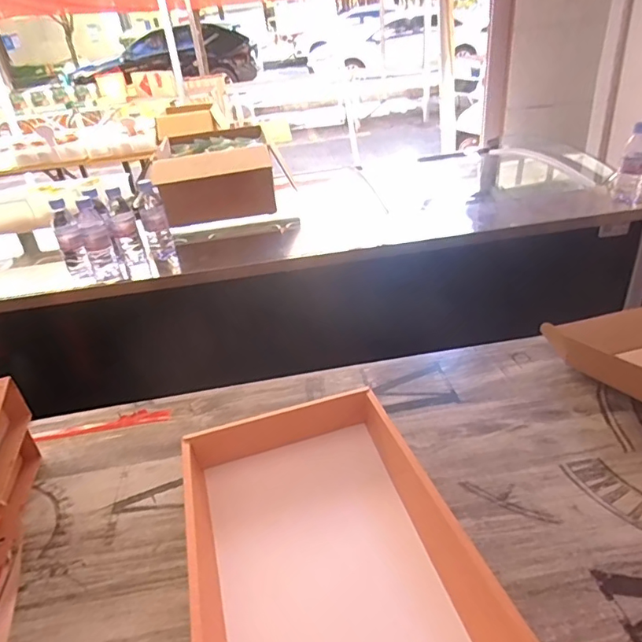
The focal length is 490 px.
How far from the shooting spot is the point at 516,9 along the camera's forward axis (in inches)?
78.57

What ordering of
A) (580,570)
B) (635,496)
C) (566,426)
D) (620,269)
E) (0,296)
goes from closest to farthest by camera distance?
(580,570)
(635,496)
(566,426)
(0,296)
(620,269)

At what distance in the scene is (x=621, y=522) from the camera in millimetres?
575

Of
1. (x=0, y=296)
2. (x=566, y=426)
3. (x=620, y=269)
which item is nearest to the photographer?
(x=566, y=426)

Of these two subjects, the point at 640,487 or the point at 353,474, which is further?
the point at 353,474

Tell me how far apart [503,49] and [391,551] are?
2161 millimetres

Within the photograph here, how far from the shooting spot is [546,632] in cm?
48.3

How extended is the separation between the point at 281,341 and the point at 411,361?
61.1cm

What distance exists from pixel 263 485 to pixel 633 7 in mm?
2265

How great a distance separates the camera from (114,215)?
1134mm

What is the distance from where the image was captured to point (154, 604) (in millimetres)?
549

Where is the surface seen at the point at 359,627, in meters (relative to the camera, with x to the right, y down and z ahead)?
(0.052, 0.407, 0.654)

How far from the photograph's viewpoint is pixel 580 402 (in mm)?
749

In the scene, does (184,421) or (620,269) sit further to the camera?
(620,269)

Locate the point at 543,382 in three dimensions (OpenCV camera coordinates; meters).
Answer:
(0.361, 0.100, 0.799)

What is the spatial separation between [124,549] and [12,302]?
0.781m

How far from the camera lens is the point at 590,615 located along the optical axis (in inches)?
19.29

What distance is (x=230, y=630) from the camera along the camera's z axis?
24.54 inches

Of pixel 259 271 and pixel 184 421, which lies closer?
pixel 184 421

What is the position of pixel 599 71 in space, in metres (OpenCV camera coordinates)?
(1.142, -1.023, 2.010)

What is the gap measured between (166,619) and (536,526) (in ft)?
1.418

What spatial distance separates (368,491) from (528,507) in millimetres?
219

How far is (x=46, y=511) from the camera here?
682 mm
